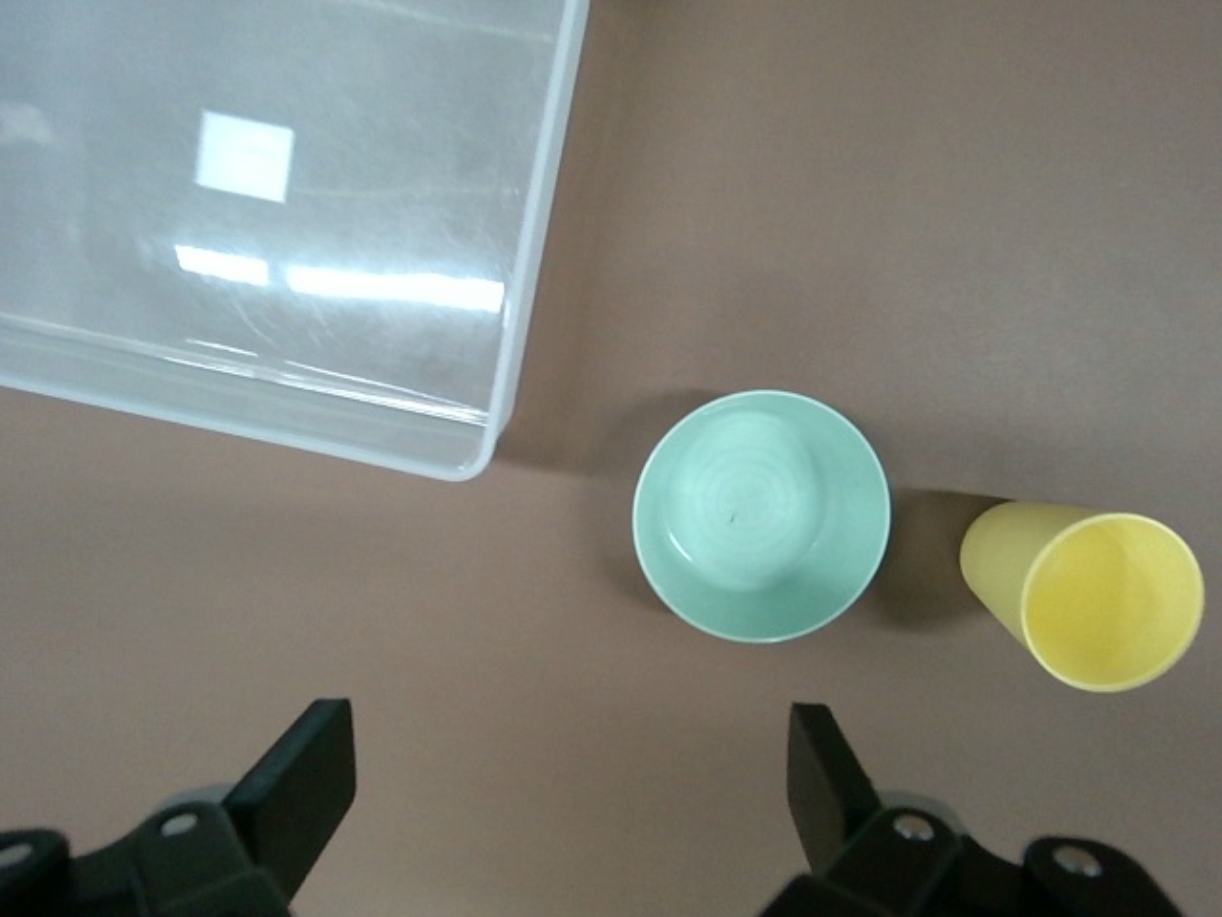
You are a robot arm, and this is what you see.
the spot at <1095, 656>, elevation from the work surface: 0.054 m
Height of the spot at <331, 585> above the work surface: 0.000 m
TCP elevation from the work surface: 0.222 m
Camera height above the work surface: 0.376 m
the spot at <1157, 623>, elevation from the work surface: 0.062 m
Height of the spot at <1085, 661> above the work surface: 0.057 m
